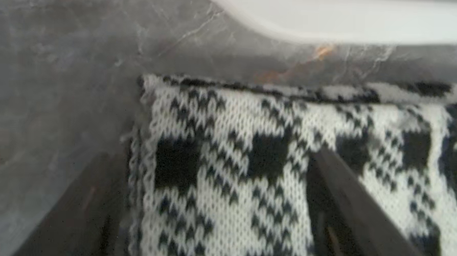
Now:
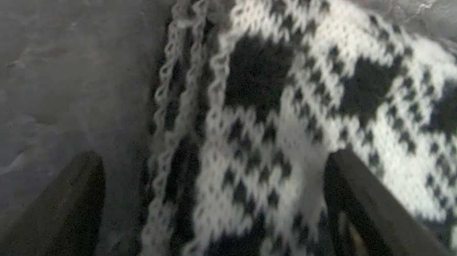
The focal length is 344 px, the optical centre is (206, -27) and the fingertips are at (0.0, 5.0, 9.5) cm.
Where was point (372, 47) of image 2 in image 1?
[265, 124]
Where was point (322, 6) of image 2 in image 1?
[218, 104]
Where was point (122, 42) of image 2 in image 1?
[119, 139]
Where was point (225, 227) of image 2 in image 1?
out of view
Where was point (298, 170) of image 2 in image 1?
[219, 226]
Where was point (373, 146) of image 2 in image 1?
[284, 197]
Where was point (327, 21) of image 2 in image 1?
[223, 114]
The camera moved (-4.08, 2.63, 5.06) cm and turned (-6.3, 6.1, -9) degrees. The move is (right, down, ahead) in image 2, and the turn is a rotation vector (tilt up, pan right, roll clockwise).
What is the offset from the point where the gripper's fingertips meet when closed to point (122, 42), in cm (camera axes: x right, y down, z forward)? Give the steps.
Same point in image 1: (119, 139)
Lens distortion: small
Corrected for the turn = (119, 139) rotated by (6.3, -6.1, 9) degrees = (62, 82)
Shift in x = 62 - 122 = -60 px
Pixels from centre = 62 - 206 = -144 px
Depth = (focal length * move right - pixels from centre * move ahead) / shift = (344 * (-4.08) - (-144) * 5.06) / (-60) = (-1403.52 - (-728.64)) / (-60) = -674.88 / (-60) = 11.2 cm
Right of the camera ≈ -2.7 cm
Down from the camera ≈ 2.1 cm
Offset = (right, down, depth) - fingertips = (-2.7, 2.1, 11.2) - (0.0, 5.0, 9.5) = (-2.7, -2.9, 1.7) cm
Between the fingers? no
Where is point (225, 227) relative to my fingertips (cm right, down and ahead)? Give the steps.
Same point in image 1: out of view, so can't triangulate
Estimated depth ≈ 8.2 cm
Right of the camera ≈ 0.5 cm
Down from the camera ≈ 5.7 cm
Offset = (right, down, depth) - fingertips = (0.5, 5.7, 8.2) - (0.0, 5.0, 9.5) = (0.5, 0.7, -1.3) cm
Between the fingers? yes
